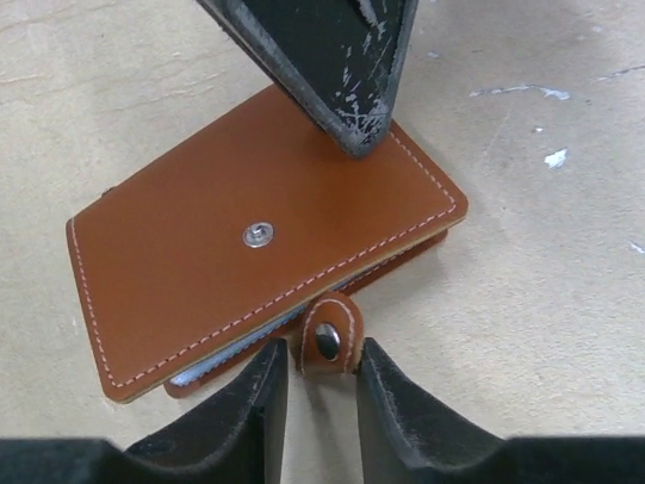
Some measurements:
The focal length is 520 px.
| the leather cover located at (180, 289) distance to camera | 14.6 cm |
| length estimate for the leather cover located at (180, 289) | 10.6 cm |
